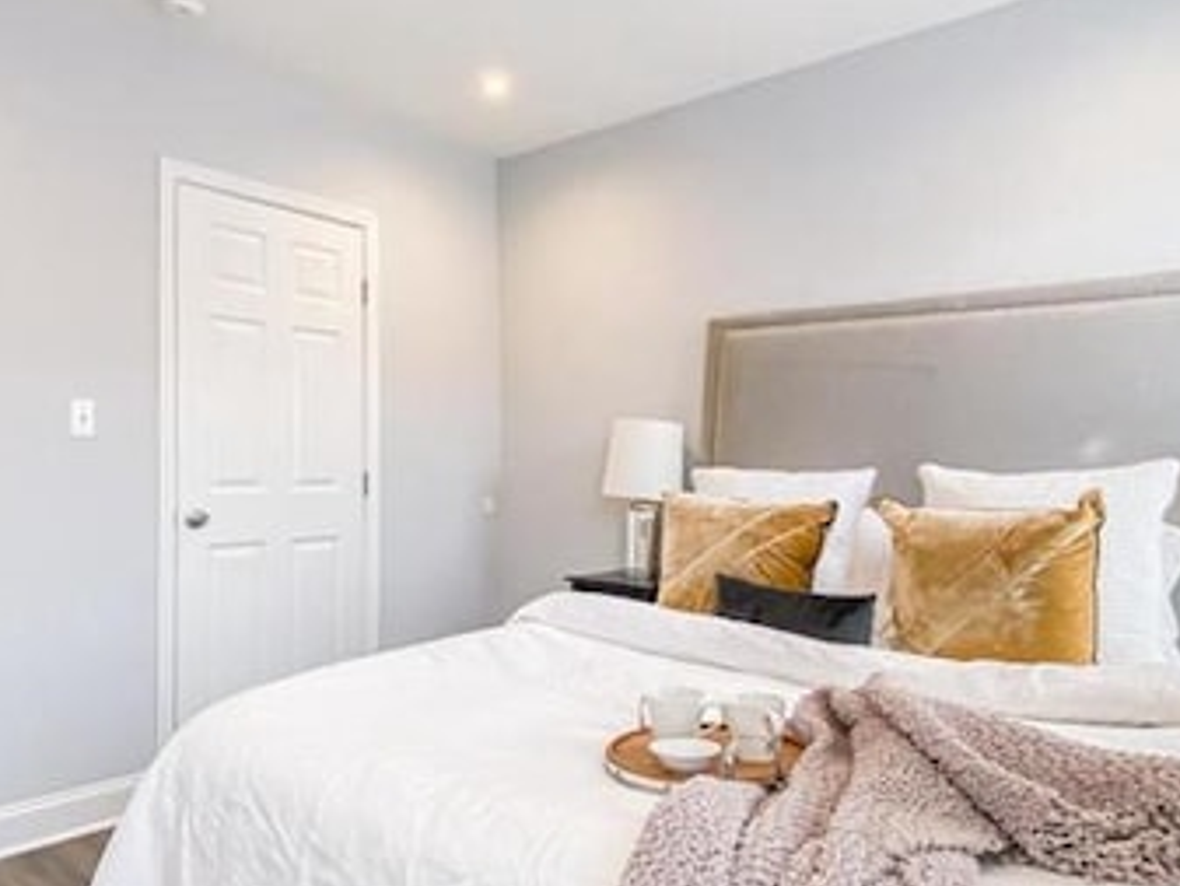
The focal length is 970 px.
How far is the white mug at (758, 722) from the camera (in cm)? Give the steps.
Edges: (752, 691), (752, 762)
True span ≈ 10.7 cm
Span in pixels = 762 − 691 = 71 px
Distance = focal length × true span / span in pixels = 970 × 10.7 / 71 = 146.2 cm
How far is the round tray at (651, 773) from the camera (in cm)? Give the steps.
Edges: (603, 757), (799, 761)
True span ≈ 28.8 cm
Span in pixels = √((799 − 603)² + (761 − 757)²) = 196 px
Distance = focal length × true span / span in pixels = 970 × 28.8 / 196 = 142.5 cm
